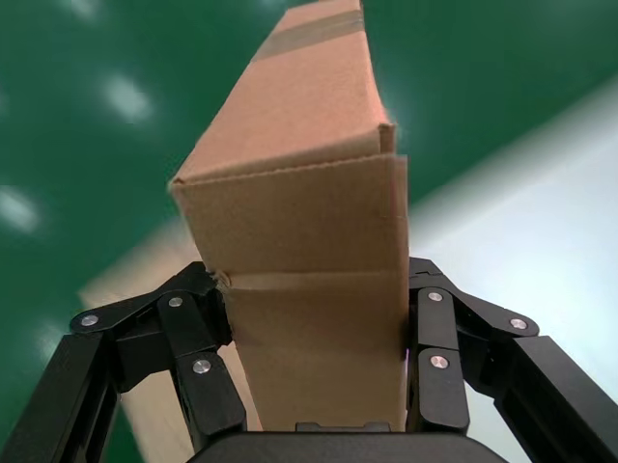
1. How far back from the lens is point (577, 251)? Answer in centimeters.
45.4 centimeters
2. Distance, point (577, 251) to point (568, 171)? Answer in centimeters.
8.7 centimeters
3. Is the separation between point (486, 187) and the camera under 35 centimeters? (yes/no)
no
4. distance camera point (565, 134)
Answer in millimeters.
464 millimeters
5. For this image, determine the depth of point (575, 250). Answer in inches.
17.9 inches
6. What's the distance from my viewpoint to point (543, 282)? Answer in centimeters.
46.1 centimeters
